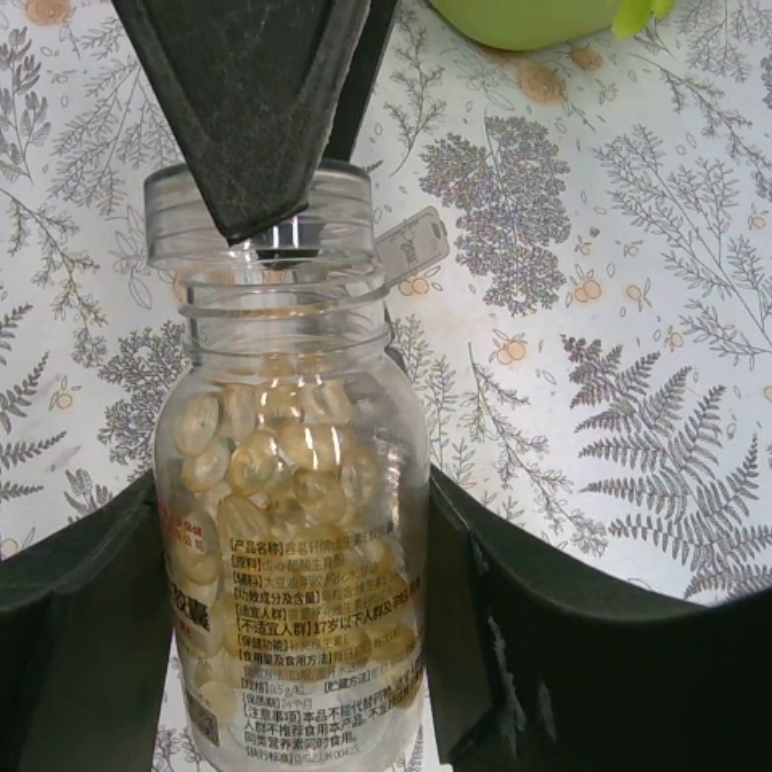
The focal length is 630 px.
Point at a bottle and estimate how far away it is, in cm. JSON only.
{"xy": [293, 470], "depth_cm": 9.6}
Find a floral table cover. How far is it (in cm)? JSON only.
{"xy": [611, 341], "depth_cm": 33.7}
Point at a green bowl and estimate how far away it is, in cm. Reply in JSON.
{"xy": [510, 24], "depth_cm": 36.2}
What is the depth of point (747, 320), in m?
0.346
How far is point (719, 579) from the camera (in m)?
0.301
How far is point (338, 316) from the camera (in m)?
0.097
